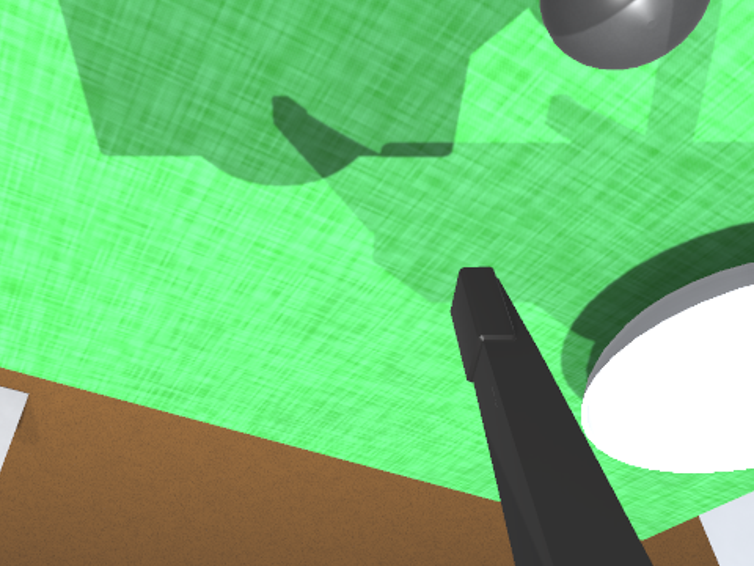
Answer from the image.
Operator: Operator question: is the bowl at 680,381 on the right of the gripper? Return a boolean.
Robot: True
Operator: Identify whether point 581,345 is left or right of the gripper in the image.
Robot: Right!
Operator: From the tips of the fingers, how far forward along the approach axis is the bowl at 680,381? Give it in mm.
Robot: Estimated 141 mm.
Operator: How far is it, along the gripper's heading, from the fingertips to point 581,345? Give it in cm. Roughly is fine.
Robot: 15 cm.
